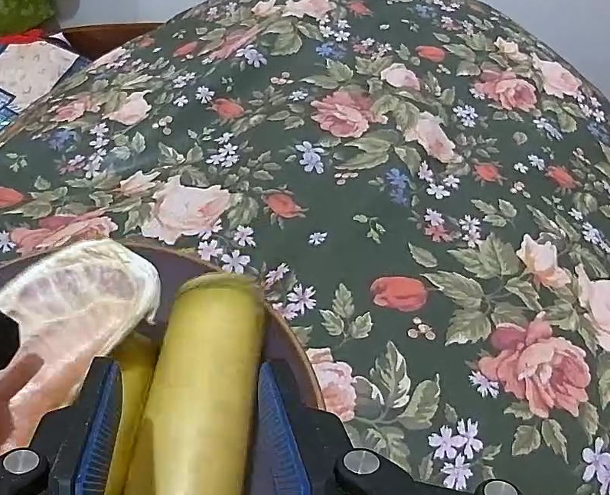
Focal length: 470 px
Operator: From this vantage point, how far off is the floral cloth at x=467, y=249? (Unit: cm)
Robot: 25
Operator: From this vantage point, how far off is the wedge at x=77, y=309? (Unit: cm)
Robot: 14
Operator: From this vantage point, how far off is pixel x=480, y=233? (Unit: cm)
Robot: 26
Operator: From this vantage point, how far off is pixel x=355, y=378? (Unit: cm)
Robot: 18
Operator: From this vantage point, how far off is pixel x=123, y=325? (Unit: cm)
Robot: 14
